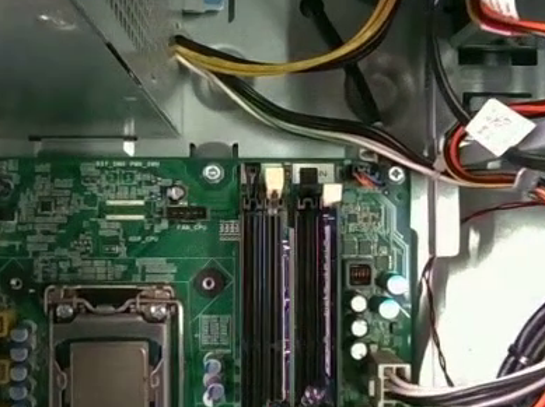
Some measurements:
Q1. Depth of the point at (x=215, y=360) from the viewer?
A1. 21.6 cm

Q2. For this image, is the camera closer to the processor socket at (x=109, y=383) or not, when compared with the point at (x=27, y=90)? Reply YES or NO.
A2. NO

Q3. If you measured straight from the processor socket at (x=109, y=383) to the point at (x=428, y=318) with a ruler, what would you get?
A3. 13.0 cm

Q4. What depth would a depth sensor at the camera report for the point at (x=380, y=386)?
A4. 19.7 cm

